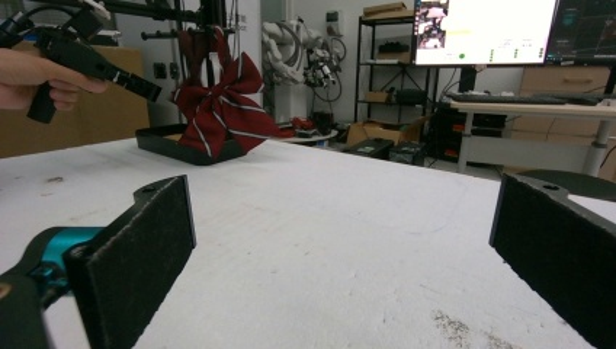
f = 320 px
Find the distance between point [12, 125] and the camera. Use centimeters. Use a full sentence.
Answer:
Looking through the camera, point [12, 125] is about 142 centimeters away.
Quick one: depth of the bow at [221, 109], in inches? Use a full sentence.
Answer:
The camera sees the bow at [221, 109] at a depth of 18 inches.
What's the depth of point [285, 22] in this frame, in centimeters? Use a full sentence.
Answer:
Along the camera's viewing axis, point [285, 22] is 288 centimeters out.
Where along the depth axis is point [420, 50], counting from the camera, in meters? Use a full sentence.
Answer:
Relative to the camera, point [420, 50] sits at a depth of 1.64 meters.
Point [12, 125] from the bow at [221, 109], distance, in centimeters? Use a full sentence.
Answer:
In the real scene, point [12, 125] and the bow at [221, 109] are separated by 156 centimeters, point to point.
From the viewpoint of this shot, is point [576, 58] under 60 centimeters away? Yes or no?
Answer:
No
